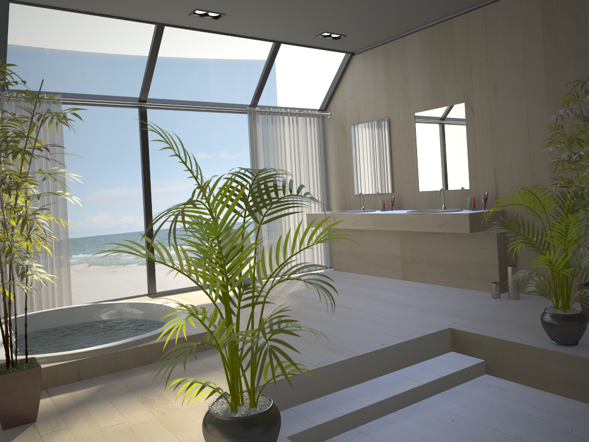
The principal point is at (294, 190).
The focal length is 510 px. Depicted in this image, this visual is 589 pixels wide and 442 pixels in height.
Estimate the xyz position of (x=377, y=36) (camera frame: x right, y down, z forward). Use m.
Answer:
(0.94, -1.74, 5.76)

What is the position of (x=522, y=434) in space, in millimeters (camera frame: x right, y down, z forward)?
(1168, 1248, 2607)

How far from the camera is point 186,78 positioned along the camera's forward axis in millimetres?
16137

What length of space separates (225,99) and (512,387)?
14.4m

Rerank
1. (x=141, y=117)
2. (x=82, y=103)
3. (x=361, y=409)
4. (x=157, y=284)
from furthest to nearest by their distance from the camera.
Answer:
(x=157, y=284) → (x=141, y=117) → (x=82, y=103) → (x=361, y=409)

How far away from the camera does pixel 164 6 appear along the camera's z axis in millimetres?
4531

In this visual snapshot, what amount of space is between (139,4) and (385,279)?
3.80 metres

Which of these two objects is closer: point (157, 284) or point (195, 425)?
point (195, 425)

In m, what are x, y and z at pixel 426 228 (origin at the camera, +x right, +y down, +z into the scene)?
(1.26, 0.36, 4.87)

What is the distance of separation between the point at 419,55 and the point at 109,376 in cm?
435

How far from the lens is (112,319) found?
175 inches

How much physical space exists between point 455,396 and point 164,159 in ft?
45.5

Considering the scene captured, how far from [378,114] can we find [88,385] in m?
4.34

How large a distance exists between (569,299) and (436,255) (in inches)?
82.6

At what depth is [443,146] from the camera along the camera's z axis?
532cm

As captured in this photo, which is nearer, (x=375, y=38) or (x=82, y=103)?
(x=82, y=103)

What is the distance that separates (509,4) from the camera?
15.3ft

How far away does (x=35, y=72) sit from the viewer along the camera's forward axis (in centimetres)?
1424

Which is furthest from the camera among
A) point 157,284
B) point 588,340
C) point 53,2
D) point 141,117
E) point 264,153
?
point 157,284

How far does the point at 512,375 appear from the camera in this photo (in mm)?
3296

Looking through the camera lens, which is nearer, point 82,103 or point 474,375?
point 474,375

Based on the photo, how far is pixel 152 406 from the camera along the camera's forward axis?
8.39ft

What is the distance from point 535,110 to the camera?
449 cm
